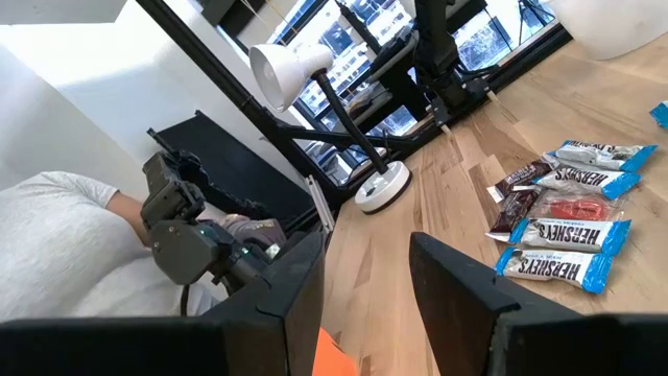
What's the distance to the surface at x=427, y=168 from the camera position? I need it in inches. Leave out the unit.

25

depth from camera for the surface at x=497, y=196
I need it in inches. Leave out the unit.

16

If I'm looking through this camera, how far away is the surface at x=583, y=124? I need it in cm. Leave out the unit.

40

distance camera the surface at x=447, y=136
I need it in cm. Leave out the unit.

69

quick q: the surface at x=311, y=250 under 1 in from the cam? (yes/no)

no

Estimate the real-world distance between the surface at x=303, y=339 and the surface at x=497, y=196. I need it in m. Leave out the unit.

0.38

